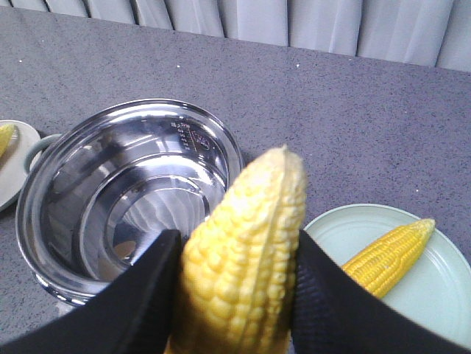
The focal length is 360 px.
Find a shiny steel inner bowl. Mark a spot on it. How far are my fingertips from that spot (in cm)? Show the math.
Where the fingertips would meet: at (234, 255), depth ~ 12.0 cm
Shiny steel inner bowl: at (110, 192), depth ~ 48.4 cm
Ahead = object depth - fingertip depth = 48.4 - 12.0 = 36.4 cm
Right of the fingertips ~ -16.4 cm
Down from the fingertips ~ 0.7 cm
Distance = sqrt(ahead**2 + right**2 + down**2) = sqrt(36.4**2 + (-16.4)**2 + 0.7**2) = 39.9 cm
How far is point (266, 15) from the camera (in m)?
0.651
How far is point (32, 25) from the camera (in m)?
0.831
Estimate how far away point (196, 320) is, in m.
0.100
